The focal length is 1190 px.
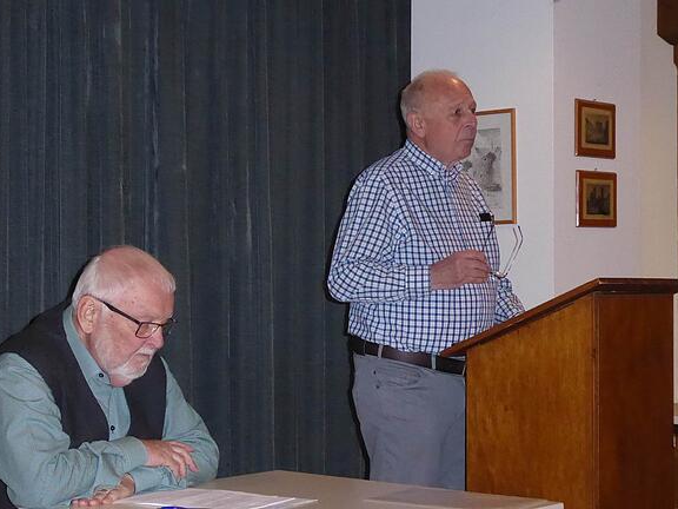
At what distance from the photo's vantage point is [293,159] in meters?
4.78

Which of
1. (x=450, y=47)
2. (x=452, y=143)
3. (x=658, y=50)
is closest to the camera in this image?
(x=452, y=143)

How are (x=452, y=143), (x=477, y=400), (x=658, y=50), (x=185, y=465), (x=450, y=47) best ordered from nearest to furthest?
(x=185, y=465) < (x=477, y=400) < (x=452, y=143) < (x=450, y=47) < (x=658, y=50)

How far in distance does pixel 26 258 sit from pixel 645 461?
2.01 metres

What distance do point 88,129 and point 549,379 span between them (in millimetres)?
1839

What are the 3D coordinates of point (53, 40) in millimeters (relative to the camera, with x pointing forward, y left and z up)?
(3894, 939, 703)

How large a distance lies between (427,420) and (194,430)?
2.85ft

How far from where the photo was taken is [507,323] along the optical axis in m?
3.05

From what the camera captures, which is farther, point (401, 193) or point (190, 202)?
point (190, 202)

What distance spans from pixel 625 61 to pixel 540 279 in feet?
3.67

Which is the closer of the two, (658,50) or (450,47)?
(450,47)

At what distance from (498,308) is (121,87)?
4.88 feet

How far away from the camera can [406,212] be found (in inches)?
143

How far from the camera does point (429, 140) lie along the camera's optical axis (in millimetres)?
3761

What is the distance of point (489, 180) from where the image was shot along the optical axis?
16.4ft

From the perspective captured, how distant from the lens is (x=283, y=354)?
4719 mm

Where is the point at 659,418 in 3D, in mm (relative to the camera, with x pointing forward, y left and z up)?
(3096, -829, -424)

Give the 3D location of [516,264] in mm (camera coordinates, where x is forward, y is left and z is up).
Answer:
(4956, -735, -42)

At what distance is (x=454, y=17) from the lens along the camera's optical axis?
5169mm

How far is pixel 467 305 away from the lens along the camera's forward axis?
11.9 feet

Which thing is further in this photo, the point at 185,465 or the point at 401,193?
the point at 401,193

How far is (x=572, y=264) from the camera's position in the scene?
16.2 ft

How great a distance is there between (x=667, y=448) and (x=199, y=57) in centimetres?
225
